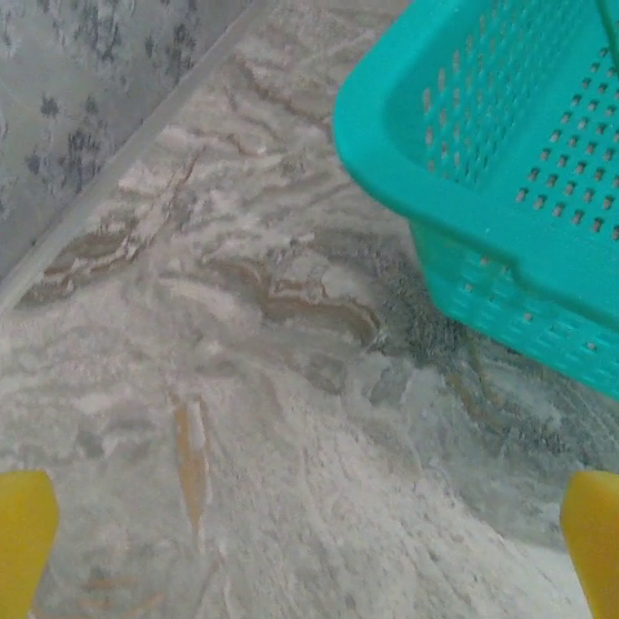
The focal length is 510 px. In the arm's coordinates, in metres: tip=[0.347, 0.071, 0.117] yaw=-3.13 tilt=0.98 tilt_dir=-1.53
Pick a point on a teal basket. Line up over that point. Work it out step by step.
Teal basket: at (488, 123)
Spot straight below the gripper: (320, 551)
Offset right in the picture ~ 0.073 m
Offset up in the picture ~ 0.159 m
Picture right, in the arm's axes = (cos(yaw), sin(yaw)) = (cos(-3.13), sin(-3.13)) = (-1.000, -0.012)
Picture up, in the arm's axes = (-sin(yaw), cos(yaw)) = (0.012, -1.000)
Move = offset right * picture right + offset up * picture up = 0.073 * (-1.000, -0.012) + 0.159 * (0.012, -1.000) = (-0.071, -0.160) m
Goal = tip + move = (0.347, 0.071) + (-0.071, -0.160) = (0.276, -0.089) m
Length of the move = sqrt((-0.071)**2 + (-0.160)**2) = 0.175 m
Lined up to begin with (within 0.02 m)? 0.175 >= 0.02, so no
